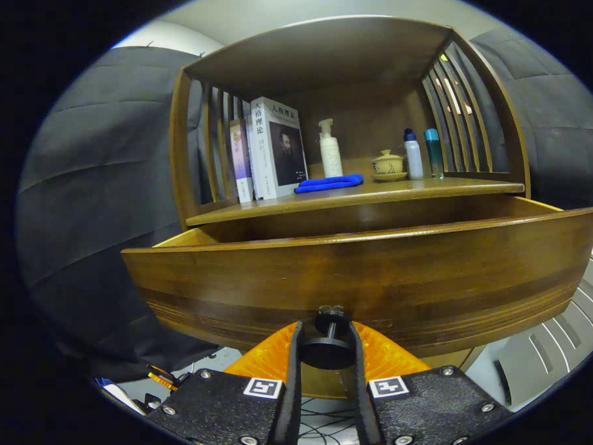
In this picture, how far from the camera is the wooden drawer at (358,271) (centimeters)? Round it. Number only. 12
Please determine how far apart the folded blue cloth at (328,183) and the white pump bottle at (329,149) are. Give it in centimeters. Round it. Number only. 11
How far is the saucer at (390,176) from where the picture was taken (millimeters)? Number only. 443
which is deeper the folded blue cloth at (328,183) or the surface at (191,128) surface at (191,128)
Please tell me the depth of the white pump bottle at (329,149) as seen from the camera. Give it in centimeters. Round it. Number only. 50
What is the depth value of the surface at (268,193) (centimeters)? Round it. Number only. 46
